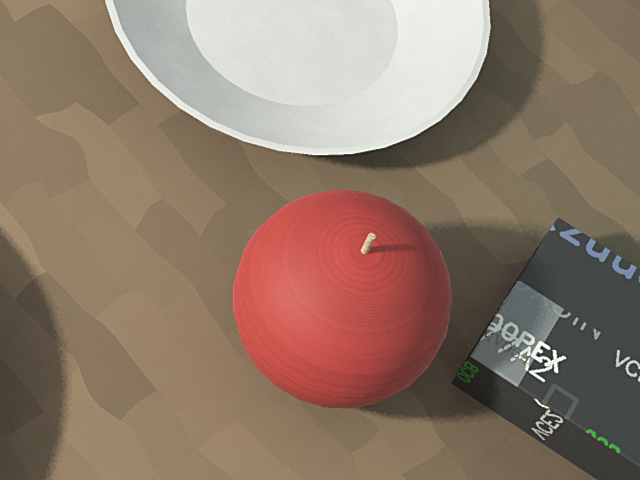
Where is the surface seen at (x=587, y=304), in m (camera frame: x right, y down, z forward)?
(0.101, 0.024, 0.507)

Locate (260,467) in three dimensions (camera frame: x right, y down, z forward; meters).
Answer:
(-0.021, 0.081, 0.479)

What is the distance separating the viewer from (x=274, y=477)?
1.569ft

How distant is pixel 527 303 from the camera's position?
1.647ft

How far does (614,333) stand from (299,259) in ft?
0.437

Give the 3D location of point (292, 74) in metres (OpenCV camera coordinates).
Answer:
(-0.011, -0.069, 0.560)

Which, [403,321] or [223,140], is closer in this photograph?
[403,321]

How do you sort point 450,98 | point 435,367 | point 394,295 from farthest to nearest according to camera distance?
1. point 450,98
2. point 435,367
3. point 394,295

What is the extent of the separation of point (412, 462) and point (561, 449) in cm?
5.7

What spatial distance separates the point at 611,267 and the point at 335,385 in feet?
0.431

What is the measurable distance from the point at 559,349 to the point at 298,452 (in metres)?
0.103

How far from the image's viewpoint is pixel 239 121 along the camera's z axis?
1.730 ft

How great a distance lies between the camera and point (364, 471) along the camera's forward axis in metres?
0.486

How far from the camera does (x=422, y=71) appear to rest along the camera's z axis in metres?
0.565

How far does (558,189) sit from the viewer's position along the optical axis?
0.564 meters

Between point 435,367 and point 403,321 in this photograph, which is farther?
point 435,367

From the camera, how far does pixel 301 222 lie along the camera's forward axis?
1.492 ft

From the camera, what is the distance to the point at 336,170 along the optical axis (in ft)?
1.792

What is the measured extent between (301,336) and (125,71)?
164 mm

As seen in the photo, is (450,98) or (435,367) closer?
(435,367)

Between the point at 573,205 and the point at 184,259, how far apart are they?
0.166 metres

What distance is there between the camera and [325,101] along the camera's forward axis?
1.827 ft

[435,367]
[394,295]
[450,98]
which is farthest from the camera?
[450,98]
